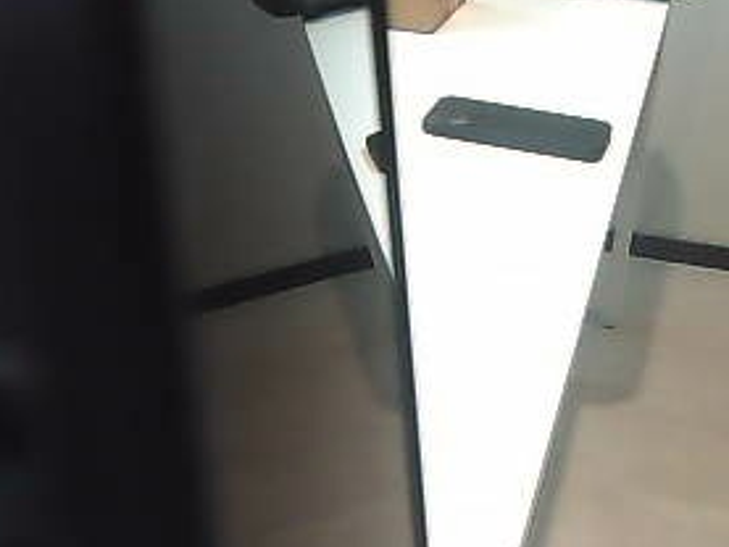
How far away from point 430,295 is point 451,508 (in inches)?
8.88

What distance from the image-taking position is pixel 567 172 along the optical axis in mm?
1016

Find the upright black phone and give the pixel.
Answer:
(111, 319)

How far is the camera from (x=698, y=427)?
1.923 meters

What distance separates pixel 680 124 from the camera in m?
2.204

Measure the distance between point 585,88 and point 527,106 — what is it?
0.292 ft

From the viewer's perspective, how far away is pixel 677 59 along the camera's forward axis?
214.6 cm

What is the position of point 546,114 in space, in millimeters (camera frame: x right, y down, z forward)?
(169, -148, 1112)

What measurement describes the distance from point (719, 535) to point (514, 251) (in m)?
0.982

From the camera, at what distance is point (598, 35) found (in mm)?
1357

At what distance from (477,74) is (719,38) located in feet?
3.451

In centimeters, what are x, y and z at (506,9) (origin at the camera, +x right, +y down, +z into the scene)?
(17.0, -31.4, 143.2)

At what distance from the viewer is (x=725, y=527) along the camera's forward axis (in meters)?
1.703

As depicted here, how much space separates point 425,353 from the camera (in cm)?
75.2

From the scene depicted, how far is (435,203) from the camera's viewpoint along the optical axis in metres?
0.947
